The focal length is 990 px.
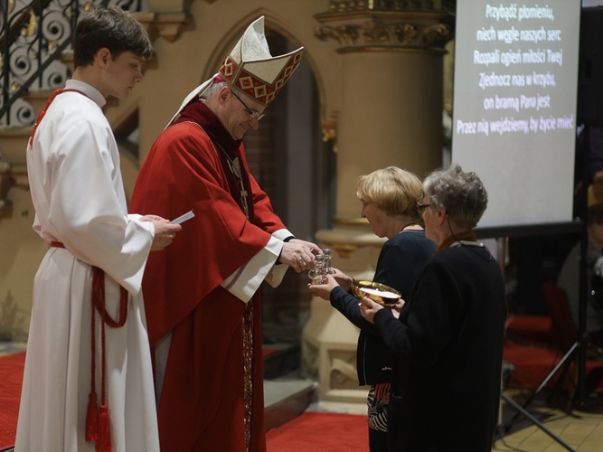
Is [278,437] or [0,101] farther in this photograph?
[0,101]

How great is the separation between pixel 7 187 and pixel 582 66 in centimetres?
364

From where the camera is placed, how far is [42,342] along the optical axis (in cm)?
282

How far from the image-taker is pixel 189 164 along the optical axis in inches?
129

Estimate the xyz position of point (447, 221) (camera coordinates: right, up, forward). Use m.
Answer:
(0.41, 0.01, 2.81)

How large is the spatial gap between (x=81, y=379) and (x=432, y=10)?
375cm

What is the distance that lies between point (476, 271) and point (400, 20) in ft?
11.2

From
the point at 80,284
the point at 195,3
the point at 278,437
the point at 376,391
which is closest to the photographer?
the point at 80,284

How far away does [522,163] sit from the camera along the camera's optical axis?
554 cm

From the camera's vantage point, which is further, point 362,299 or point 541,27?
point 541,27

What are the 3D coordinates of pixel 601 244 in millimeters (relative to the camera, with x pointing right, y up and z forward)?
(1916, -118, 6353)

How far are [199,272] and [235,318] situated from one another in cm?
21

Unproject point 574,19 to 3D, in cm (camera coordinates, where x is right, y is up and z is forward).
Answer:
(156, 118, 570)

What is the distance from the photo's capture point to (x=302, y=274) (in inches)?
305

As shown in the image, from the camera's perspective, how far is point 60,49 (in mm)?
6245

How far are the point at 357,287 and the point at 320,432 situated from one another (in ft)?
8.41

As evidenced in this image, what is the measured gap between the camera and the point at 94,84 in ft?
9.49

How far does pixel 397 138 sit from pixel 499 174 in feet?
2.44

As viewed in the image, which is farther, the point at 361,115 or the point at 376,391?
the point at 361,115

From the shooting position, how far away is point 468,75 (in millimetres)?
5125

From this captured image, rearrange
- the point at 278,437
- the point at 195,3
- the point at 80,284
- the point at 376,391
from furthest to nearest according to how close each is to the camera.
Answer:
the point at 195,3
the point at 278,437
the point at 376,391
the point at 80,284

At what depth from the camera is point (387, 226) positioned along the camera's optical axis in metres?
3.31

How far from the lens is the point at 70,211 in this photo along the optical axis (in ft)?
8.78
